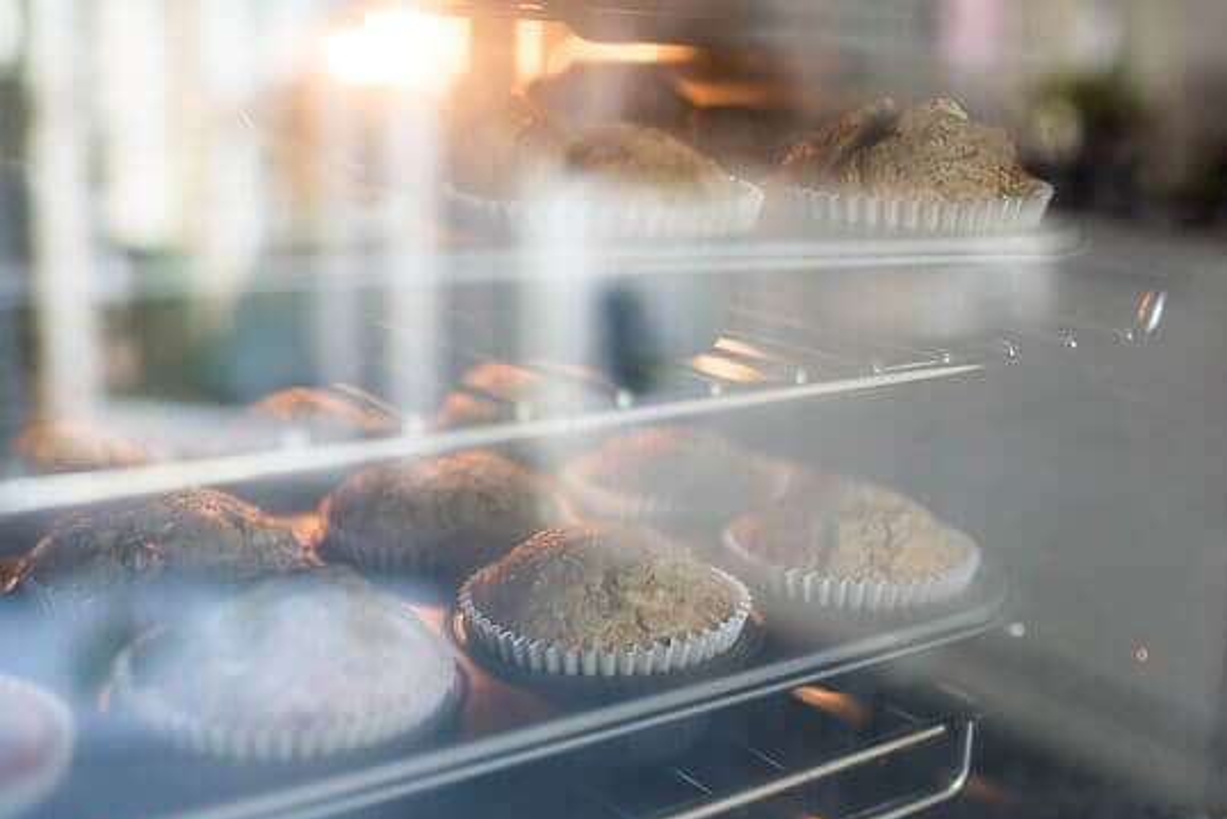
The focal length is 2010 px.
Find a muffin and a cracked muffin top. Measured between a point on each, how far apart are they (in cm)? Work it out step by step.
Muffin: pixel (288, 669), depth ≈ 43.2 cm
Cracked muffin top: pixel (163, 544), depth ≈ 46.4 cm
Offset across the image ≈ 4.5 cm
Depth offset = 46.4 − 43.2 = 3.2 cm
Straight-line distance = √(offset across the image² + depth offset²) = √(4.5² + 3.2²) = 5.5 cm
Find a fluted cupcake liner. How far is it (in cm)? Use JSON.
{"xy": [288, 735], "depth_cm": 42.2}
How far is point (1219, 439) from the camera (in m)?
0.550
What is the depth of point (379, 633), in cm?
44.5
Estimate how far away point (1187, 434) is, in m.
0.559
